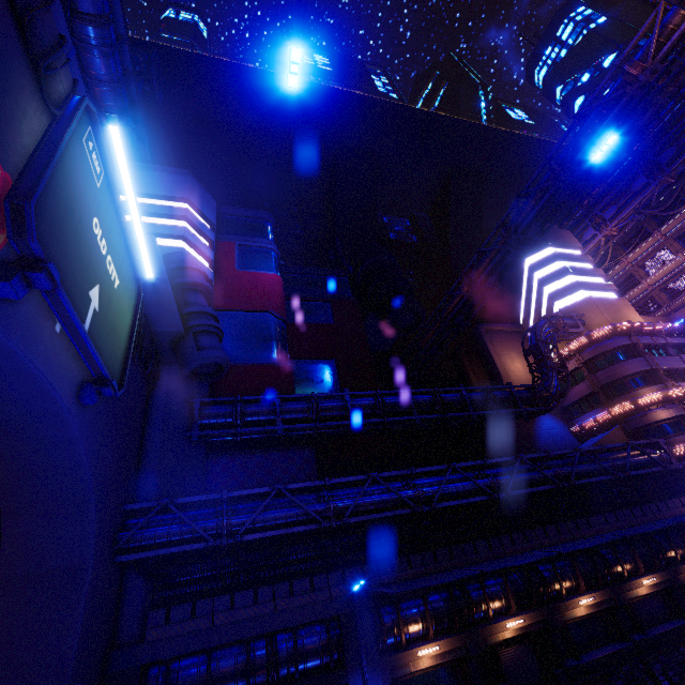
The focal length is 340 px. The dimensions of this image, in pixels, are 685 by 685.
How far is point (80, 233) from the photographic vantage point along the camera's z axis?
9.05m

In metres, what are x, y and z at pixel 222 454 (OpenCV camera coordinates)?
(-7.54, 7.01, 21.45)

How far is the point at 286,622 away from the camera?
15.0 meters

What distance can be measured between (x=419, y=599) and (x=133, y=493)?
15.1 m

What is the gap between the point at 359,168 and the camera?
64.9 metres

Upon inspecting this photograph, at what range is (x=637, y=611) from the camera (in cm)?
2016

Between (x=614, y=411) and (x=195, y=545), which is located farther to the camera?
(x=614, y=411)

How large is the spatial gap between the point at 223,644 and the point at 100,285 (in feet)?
50.9

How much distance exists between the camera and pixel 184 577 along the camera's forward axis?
16047mm

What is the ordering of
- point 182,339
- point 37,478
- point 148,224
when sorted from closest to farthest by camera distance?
1. point 37,478
2. point 182,339
3. point 148,224

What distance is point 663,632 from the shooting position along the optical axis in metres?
19.2

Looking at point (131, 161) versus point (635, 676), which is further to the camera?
point (131, 161)

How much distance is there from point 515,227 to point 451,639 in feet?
80.1

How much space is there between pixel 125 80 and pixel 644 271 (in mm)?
67122

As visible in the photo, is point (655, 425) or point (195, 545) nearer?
point (195, 545)

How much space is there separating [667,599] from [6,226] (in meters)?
34.8

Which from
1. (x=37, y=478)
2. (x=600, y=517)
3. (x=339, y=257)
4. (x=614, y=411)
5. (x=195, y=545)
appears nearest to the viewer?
(x=37, y=478)

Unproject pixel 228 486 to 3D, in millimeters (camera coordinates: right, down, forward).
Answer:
(-6859, 8662, 20609)

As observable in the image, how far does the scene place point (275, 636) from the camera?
15.1 m

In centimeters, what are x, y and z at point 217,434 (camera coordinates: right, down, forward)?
(-764, 561, 2098)

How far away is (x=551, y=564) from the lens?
19719 mm

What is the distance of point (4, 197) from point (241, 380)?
19992 mm

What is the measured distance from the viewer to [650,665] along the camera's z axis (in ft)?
48.9
